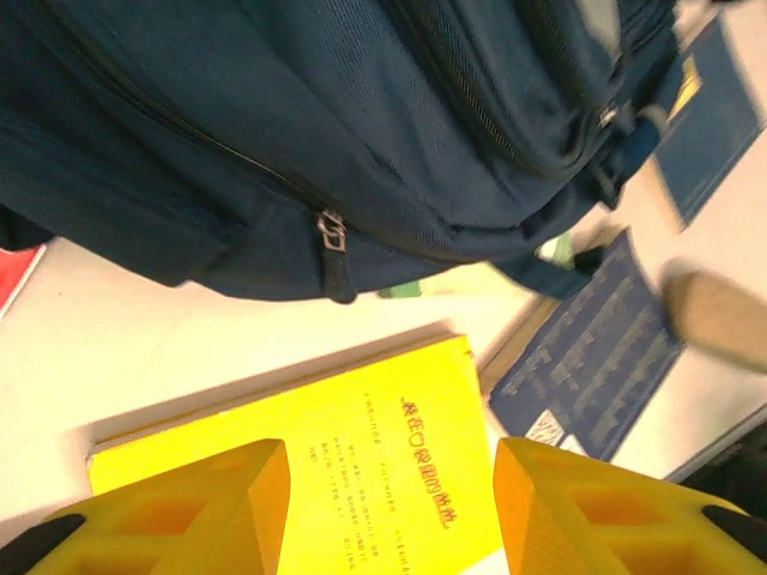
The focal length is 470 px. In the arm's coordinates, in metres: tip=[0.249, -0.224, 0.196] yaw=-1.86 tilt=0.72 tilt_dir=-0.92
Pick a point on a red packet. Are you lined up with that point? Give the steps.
Red packet: pixel (17, 264)
Where the gripper would land if lowered vertically: (240, 386)
Gap right in the picture ≈ -0.098 m
Gap up in the picture ≈ 0.060 m
Picture right, in the arm's axes = (cos(yaw), sin(yaw)) = (cos(-1.86), sin(-1.86)) = (-0.285, -0.958)
Picture up, in the arm's axes = (-sin(yaw), cos(yaw)) = (0.958, -0.285)
Move = gap right * picture right + gap up * picture up = -0.098 * (-0.285, -0.958) + 0.060 * (0.958, -0.285) = (0.085, 0.077) m
Goal = tip + move = (0.249, -0.224) + (0.085, 0.077) = (0.334, -0.147) m
Length of the move = sqrt(0.085^2 + 0.077^2) = 0.115 m
Lined up (within 0.02 m)? 0.115 >= 0.02, so no
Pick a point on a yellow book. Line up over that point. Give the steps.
Yellow book: pixel (385, 436)
Where the gripper would land if lowered vertically: (240, 386)
Gap right in the picture ≈ 0.079 m
Gap up in the picture ≈ -0.031 m
Picture right, in the arm's axes = (cos(yaw), sin(yaw)) = (cos(-1.86), sin(-1.86)) = (-0.285, -0.958)
Picture up, in the arm's axes = (-sin(yaw), cos(yaw)) = (0.958, -0.285)
Move = gap right * picture right + gap up * picture up = 0.079 * (-0.285, -0.958) + (-0.031) * (0.958, -0.285) = (-0.052, -0.067) m
Goal = tip + move = (0.249, -0.224) + (-0.052, -0.067) = (0.197, -0.291) m
Length of the move = sqrt((-0.052)^2 + (-0.067)^2) = 0.085 m
Lined up to begin with (within 0.02 m)? 0.085 >= 0.02, so no
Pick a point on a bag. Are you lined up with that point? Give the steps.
Bag: pixel (285, 149)
Where the gripper would land if lowered vertically: (240, 386)
Gap right in the picture ≈ -0.011 m, after correcting for the viewing angle (in raw pixels, the point is right of the landing spot)
Gap up in the picture ≈ 0.078 m
Picture right, in the arm's axes = (cos(yaw), sin(yaw)) = (cos(-1.86), sin(-1.86)) = (-0.285, -0.958)
Picture up, in the arm's axes = (-sin(yaw), cos(yaw)) = (0.958, -0.285)
Move = gap right * picture right + gap up * picture up = -0.011 * (-0.285, -0.958) + 0.078 * (0.958, -0.285) = (0.078, -0.012) m
Goal = tip + move = (0.249, -0.224) + (0.078, -0.012) = (0.327, -0.236) m
Length of the move = sqrt(0.078^2 + (-0.012)^2) = 0.079 m
Lined up (within 0.02 m)? 0.079 >= 0.02, so no
